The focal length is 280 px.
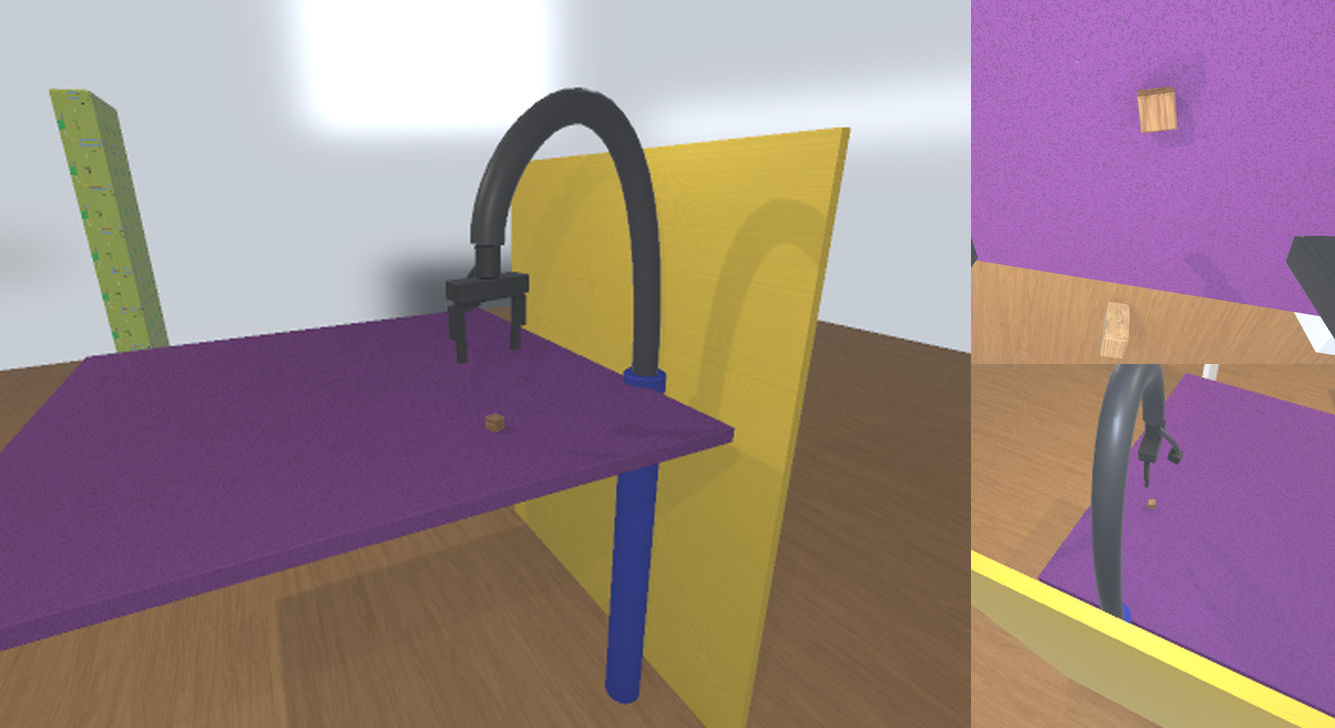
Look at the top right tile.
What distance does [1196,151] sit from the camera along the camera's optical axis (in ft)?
0.742

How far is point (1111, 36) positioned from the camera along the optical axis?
0.185m

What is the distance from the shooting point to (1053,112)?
206 millimetres

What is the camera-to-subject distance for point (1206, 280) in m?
0.293

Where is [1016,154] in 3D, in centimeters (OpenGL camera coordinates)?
(-10.8, 2.2, -22.0)

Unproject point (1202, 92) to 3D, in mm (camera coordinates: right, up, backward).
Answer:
(35, 64, -205)

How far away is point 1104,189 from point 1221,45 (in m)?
0.138

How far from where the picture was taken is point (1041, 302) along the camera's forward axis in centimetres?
158.0

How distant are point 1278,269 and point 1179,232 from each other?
4.31 inches

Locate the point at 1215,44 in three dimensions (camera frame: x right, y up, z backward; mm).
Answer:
(41, 91, -190)

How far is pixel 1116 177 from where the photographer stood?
0.767 ft

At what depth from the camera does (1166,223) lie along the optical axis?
0.845ft

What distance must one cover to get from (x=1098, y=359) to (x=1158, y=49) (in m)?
2.105

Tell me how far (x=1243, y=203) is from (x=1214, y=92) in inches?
3.89

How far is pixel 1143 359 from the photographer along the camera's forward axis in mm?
1862

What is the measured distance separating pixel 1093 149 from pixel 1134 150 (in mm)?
32

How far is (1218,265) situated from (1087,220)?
134mm

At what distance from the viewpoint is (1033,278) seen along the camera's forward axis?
1.486 meters
